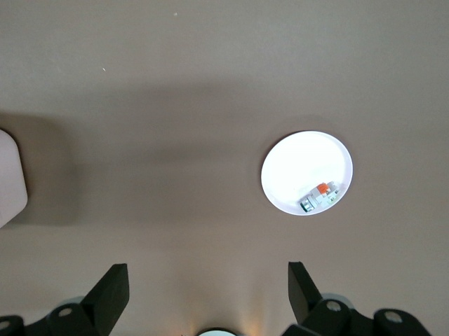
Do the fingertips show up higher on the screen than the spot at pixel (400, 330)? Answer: Yes
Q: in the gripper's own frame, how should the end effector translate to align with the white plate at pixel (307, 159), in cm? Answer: Right by 18.1 centimetres / up by 3.4 centimetres
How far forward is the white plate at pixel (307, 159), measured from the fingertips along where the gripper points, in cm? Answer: 39.6 centimetres
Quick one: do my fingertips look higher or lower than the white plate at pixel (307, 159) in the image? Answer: Lower
